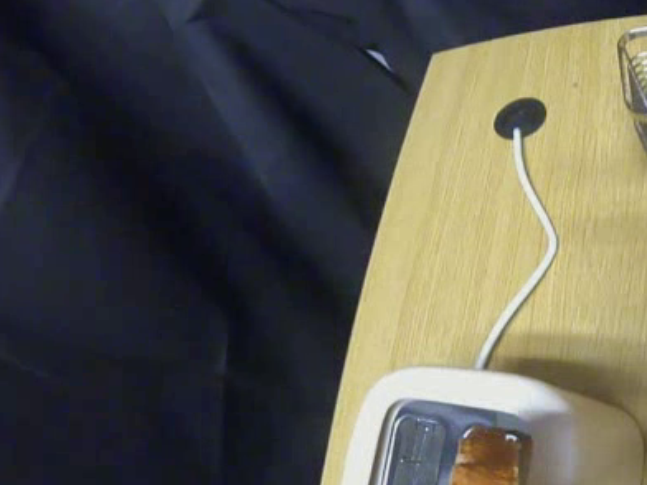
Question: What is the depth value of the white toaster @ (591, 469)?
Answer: 185 mm

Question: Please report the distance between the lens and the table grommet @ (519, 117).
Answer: 500 mm

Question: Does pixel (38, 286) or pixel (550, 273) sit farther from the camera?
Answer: Pixel (38, 286)

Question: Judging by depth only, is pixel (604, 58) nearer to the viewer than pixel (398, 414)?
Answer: No

